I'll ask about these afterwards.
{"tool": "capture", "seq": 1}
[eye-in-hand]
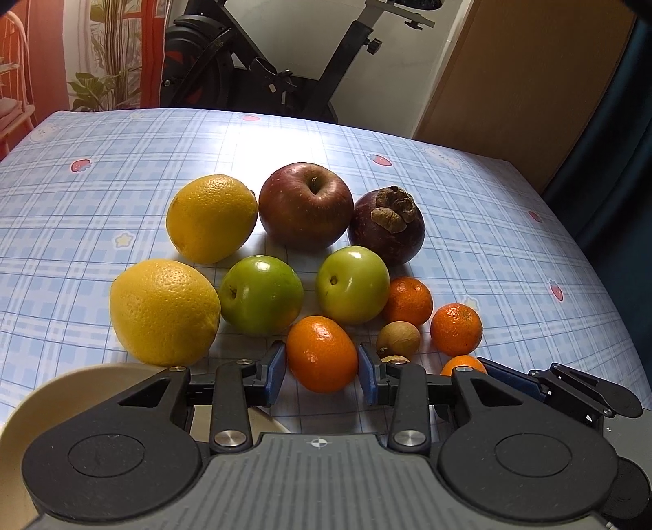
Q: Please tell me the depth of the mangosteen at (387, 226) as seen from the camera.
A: 19.5 cm
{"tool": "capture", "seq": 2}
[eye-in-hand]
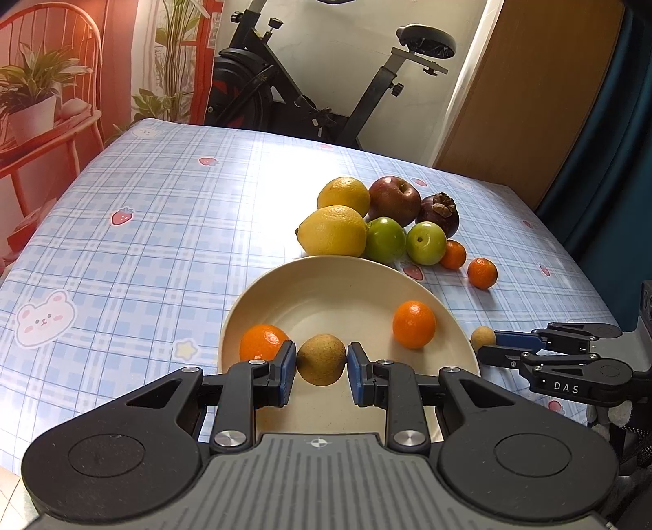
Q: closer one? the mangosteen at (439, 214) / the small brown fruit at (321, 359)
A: the small brown fruit
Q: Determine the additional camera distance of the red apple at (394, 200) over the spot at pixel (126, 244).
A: 7.8 cm
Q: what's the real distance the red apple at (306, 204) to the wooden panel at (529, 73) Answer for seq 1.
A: 55.7 cm
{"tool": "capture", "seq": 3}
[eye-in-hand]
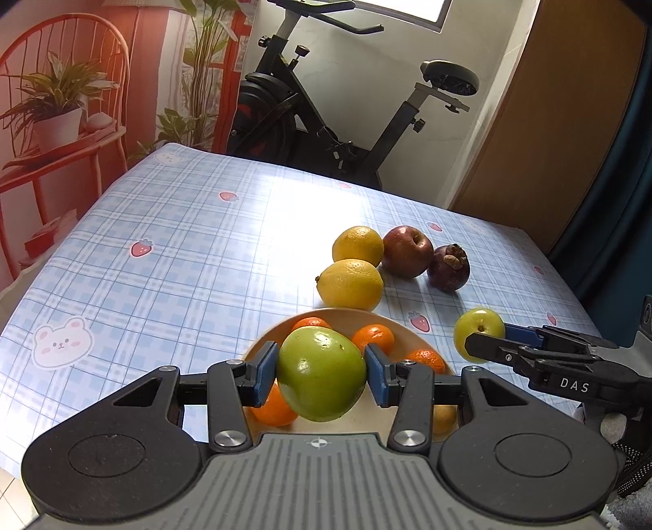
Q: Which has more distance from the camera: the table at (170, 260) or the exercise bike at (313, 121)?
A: the exercise bike
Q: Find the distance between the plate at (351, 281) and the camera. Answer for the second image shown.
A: 26.2 cm
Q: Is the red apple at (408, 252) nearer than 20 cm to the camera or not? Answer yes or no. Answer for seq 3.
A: no
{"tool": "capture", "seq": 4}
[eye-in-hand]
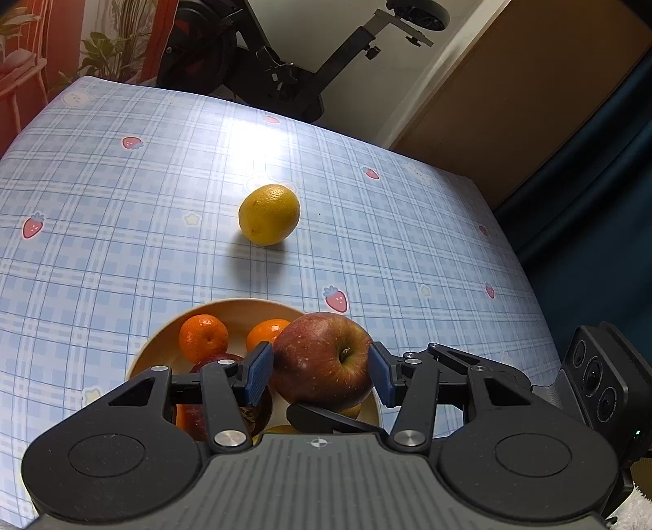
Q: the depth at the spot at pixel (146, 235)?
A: 22.2 cm
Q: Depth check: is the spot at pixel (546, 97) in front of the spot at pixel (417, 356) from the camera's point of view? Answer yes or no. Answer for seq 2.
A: no
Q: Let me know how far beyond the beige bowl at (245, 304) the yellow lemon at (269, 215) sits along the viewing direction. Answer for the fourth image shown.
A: 3.9 cm
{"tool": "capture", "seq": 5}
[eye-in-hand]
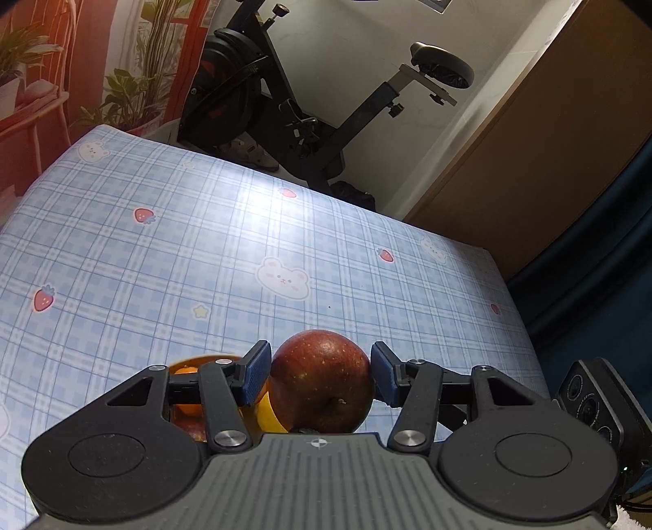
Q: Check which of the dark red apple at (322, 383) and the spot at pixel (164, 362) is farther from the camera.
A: the spot at pixel (164, 362)
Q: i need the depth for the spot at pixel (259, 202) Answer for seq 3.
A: 42.1 cm
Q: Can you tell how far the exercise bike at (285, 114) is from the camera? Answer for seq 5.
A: 75.8 cm
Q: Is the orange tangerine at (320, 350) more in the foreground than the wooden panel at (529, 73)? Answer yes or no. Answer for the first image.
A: yes
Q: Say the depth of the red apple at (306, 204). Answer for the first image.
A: 18.7 cm
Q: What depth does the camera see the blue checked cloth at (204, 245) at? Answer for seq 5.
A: 30.2 cm
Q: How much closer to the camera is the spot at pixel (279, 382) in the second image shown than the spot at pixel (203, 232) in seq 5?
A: 21.0 cm
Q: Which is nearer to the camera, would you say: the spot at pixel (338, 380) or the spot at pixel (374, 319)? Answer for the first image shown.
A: the spot at pixel (338, 380)
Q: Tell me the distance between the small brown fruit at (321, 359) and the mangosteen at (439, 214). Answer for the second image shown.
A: 27.0 cm
